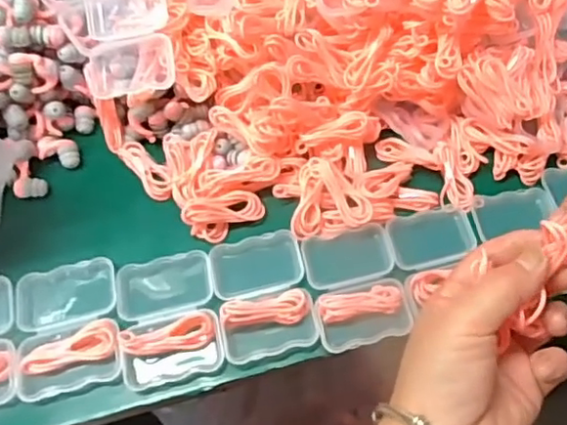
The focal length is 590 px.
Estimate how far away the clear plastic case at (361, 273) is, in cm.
36.5
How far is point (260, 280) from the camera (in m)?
0.349
